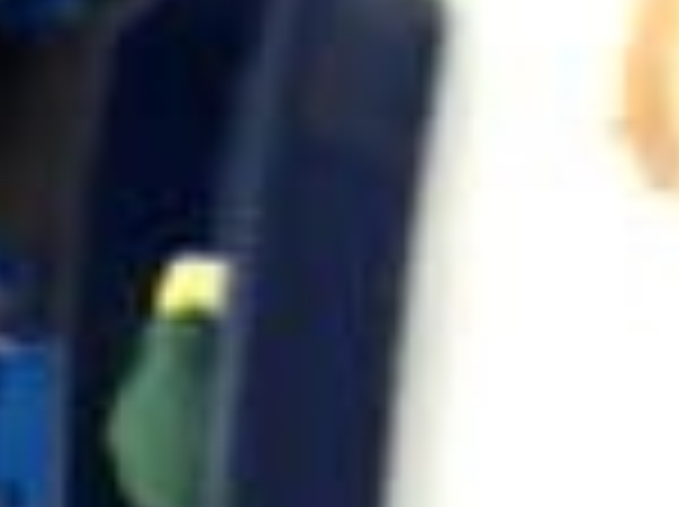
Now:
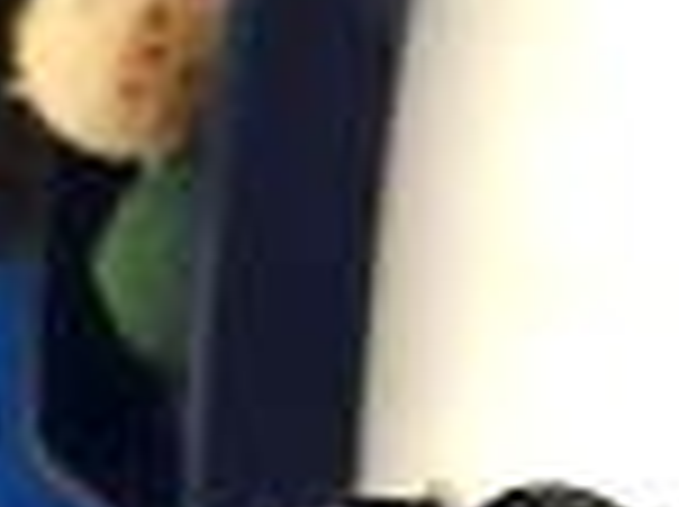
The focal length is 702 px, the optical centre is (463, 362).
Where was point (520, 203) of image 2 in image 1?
[525, 455]
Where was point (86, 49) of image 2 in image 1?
moved
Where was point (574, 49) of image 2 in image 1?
[584, 303]
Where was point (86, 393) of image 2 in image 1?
out of view
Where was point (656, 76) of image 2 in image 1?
[666, 351]
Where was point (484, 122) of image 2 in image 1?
[491, 361]
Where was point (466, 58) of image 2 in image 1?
[475, 287]
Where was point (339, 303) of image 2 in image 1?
out of view
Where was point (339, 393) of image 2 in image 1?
out of view
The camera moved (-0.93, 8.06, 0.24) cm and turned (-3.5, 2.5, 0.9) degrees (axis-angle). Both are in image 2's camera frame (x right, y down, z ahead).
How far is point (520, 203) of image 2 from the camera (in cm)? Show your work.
Same point in image 1: (525, 455)
Lens distortion: small
Without the rotation = (525, 455) rotated by (3.5, -2.5, -0.9) degrees = (495, 411)
Parallax in y = 411 - 203 = 208 px
Pixels from centre = 411 - 362 = 49 px
Depth = (focal length * move down - pixels from centre * move ahead) / parallax = (702 * 8.06 - 49 * 0.24) / 208 = (5658.12 - 11.76) / 208 = 5646.36 / 208 = 27.1 cm
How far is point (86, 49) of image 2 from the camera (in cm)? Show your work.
Same point in image 1: it moved, so can't triangulate
Depth ≈ 26.7 cm
